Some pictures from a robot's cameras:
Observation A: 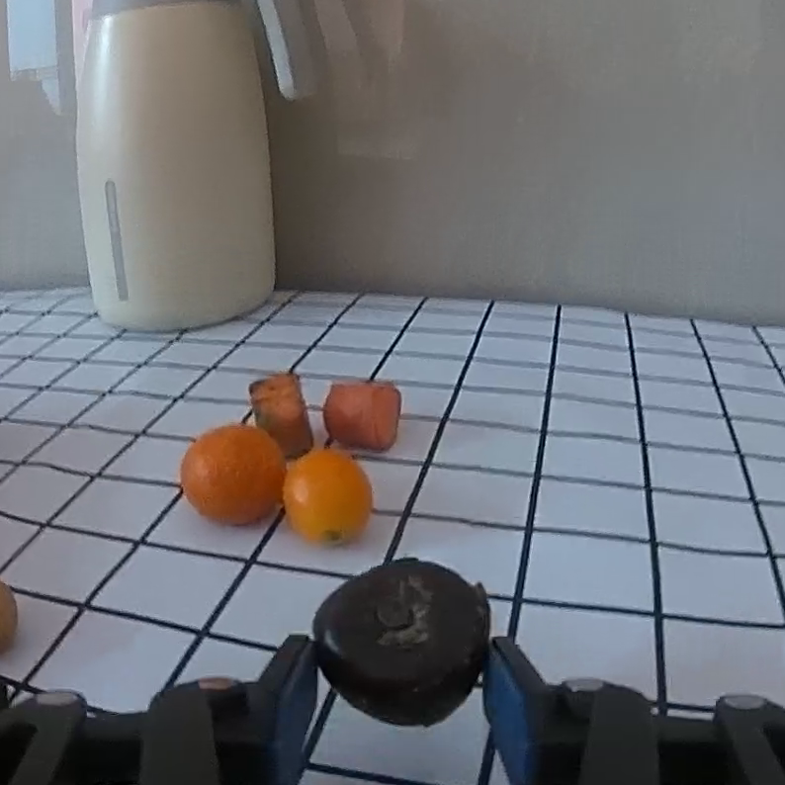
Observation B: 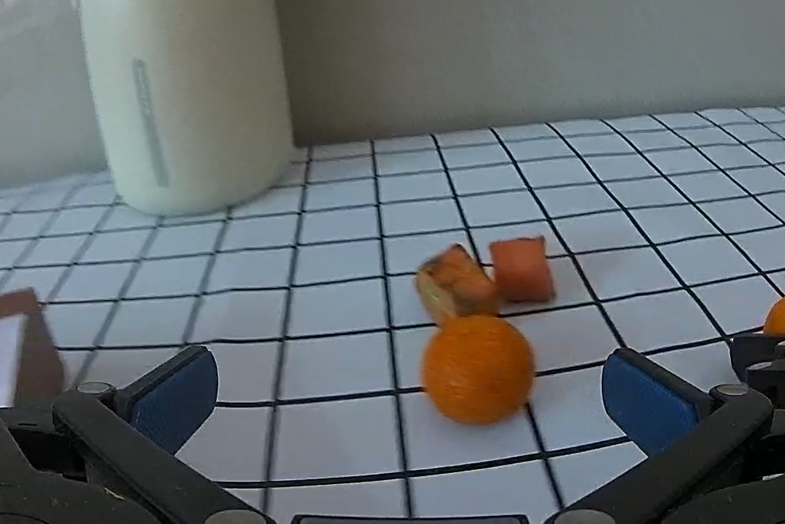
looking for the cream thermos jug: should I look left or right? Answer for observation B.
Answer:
left
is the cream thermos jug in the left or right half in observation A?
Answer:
left
